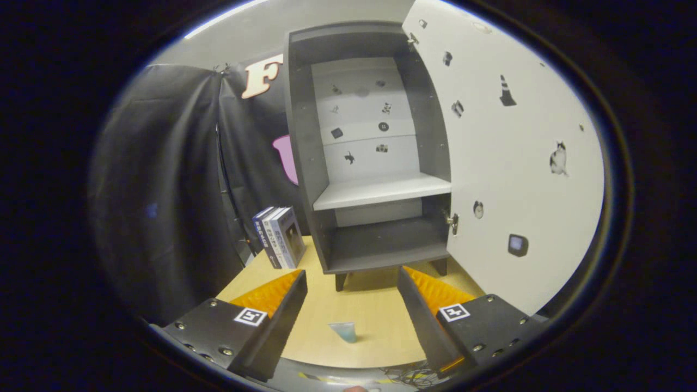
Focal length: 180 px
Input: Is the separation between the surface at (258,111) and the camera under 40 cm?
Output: Nope
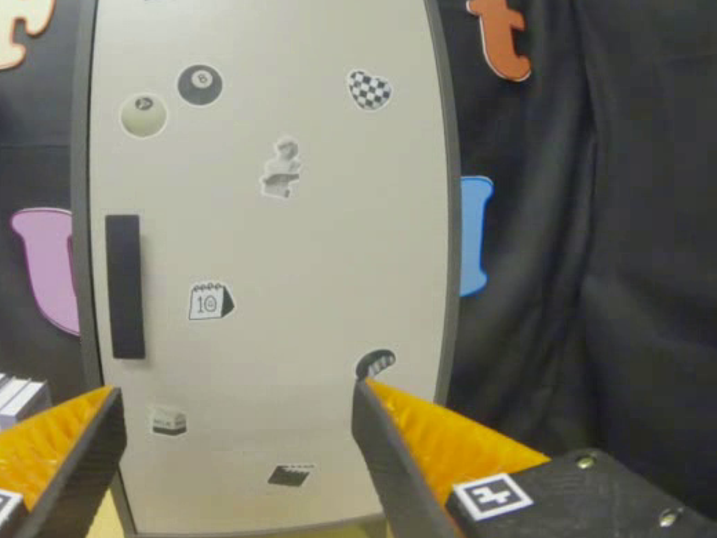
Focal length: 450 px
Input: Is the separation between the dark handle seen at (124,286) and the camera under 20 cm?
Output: Nope
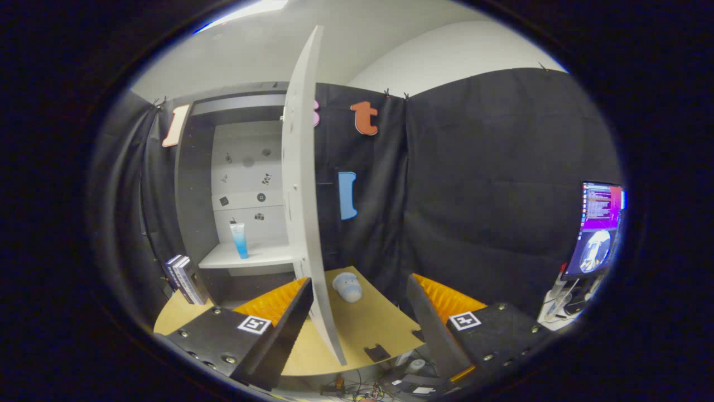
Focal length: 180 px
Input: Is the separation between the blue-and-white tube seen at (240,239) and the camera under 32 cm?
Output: Nope
